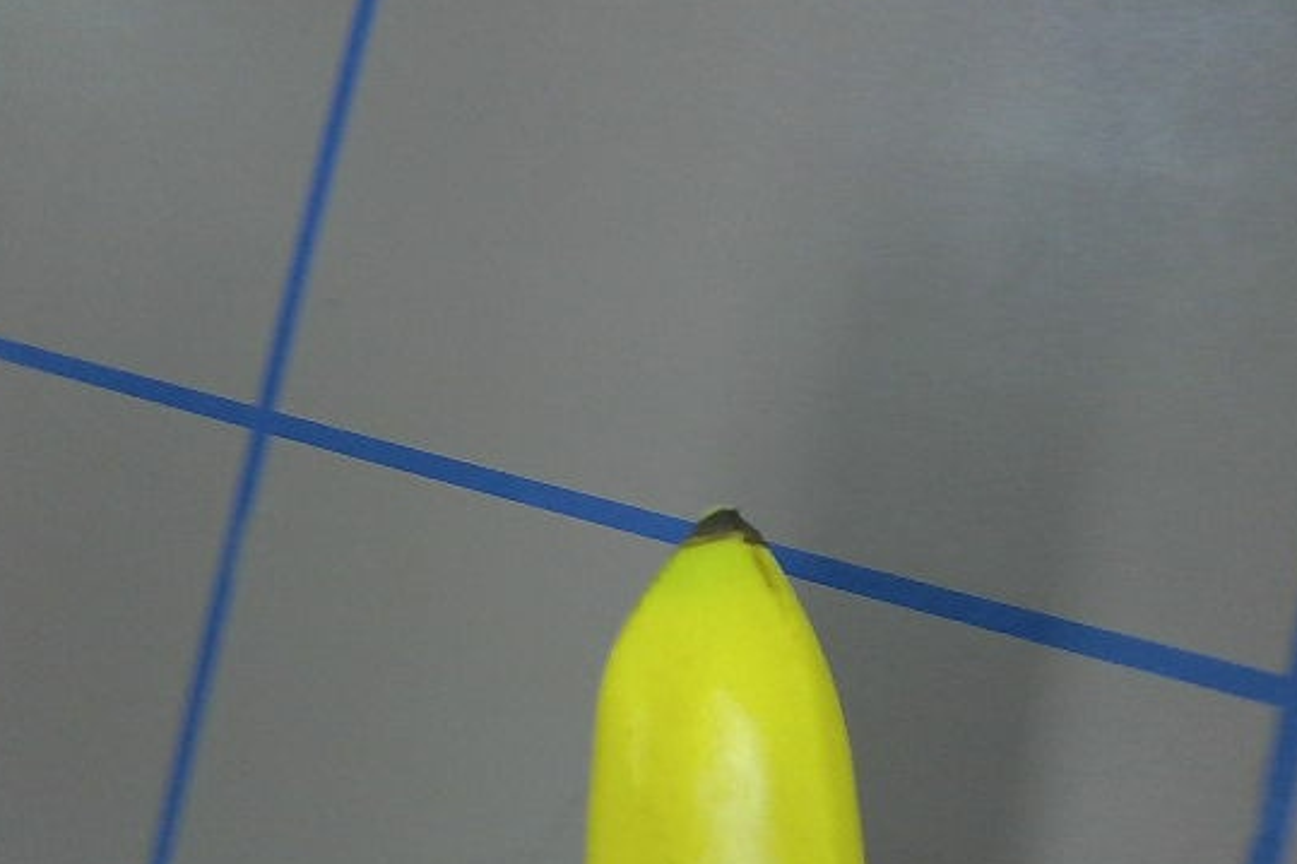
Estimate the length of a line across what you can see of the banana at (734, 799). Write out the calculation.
Real size ~ 3.5 cm
Edge pixels: (590, 799), (855, 799)
Size in pixels = 855 - 590 = 265 px
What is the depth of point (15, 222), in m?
0.545
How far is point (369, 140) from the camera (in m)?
0.480
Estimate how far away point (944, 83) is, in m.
0.401
